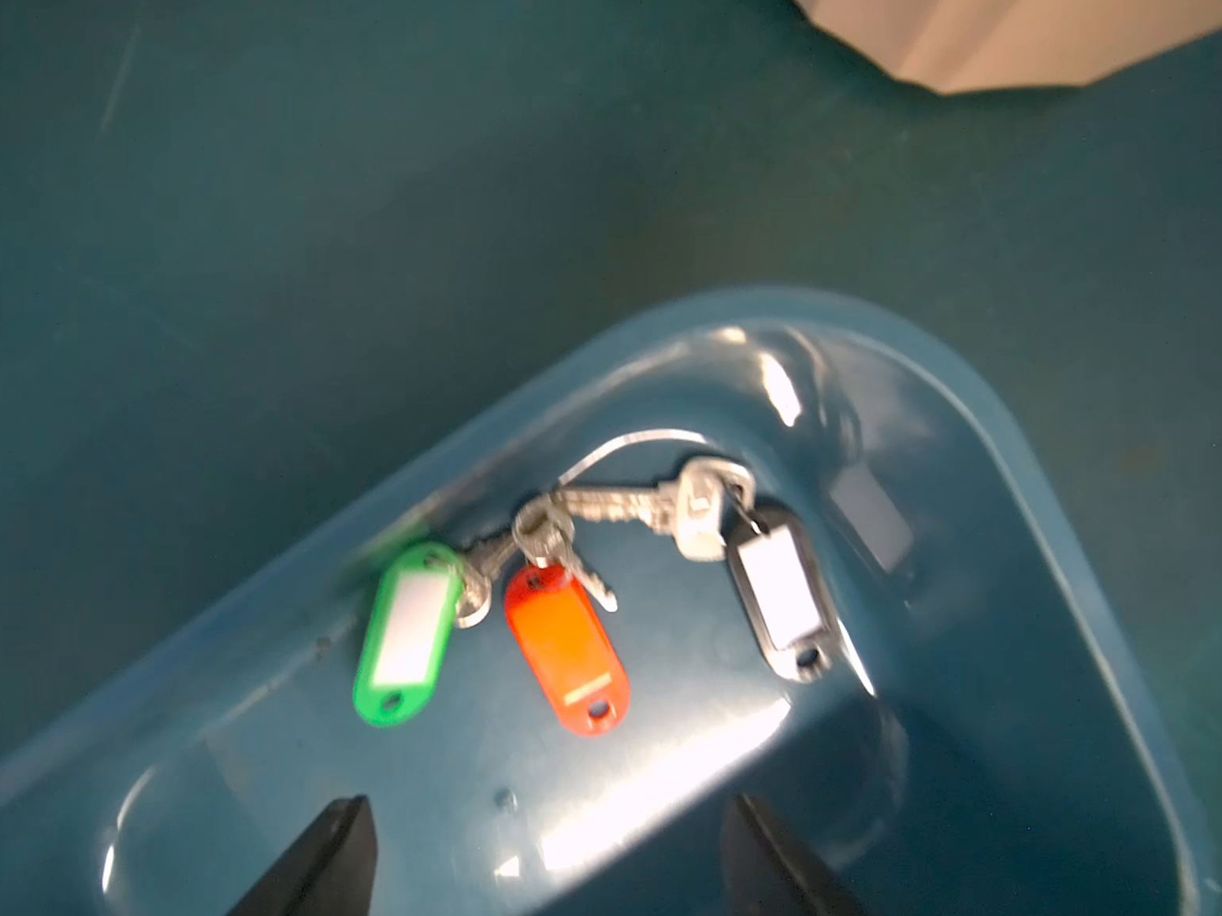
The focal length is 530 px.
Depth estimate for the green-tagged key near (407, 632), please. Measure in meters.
0.131 meters or so.
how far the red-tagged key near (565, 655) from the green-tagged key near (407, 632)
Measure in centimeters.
About 4.1 centimeters, straight-line.
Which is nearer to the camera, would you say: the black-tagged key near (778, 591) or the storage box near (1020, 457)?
Pretty sure it's the storage box.
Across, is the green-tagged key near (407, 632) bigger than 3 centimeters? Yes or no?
no
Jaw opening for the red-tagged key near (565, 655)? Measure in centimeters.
It's about 2.2 centimeters across.
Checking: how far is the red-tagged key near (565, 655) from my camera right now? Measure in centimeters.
That's 13.9 centimeters.
